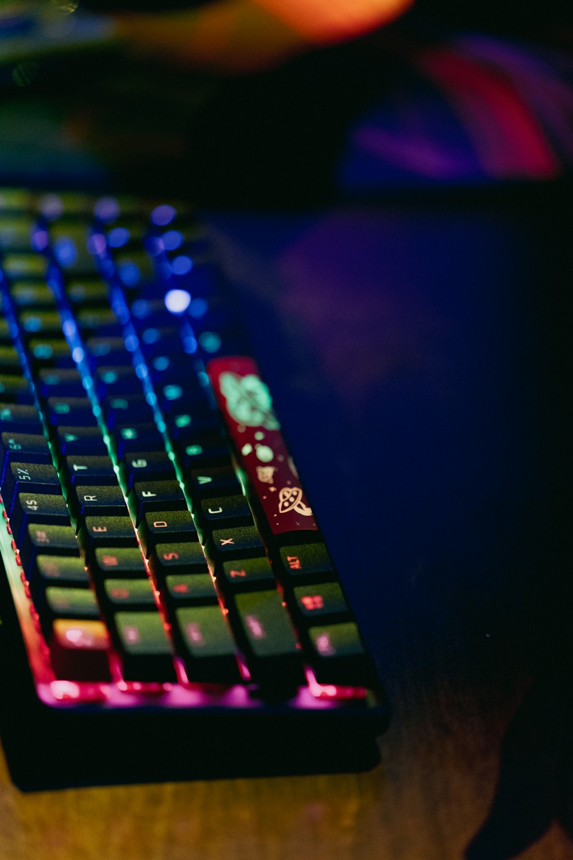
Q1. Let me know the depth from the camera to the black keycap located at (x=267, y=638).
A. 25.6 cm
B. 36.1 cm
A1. B. 36.1 cm

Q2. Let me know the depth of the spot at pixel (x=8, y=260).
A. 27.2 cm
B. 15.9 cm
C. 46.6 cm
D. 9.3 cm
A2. C. 46.6 cm

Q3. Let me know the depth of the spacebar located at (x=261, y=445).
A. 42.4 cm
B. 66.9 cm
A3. A. 42.4 cm

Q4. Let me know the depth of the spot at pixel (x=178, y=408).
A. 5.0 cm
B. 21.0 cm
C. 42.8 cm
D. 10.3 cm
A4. C. 42.8 cm

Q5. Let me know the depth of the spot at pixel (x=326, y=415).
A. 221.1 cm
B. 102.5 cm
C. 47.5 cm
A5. C. 47.5 cm

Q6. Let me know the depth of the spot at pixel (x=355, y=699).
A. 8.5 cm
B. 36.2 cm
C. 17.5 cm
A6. B. 36.2 cm

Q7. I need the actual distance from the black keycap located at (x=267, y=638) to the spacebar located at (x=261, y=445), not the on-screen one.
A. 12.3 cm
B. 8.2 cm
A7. B. 8.2 cm

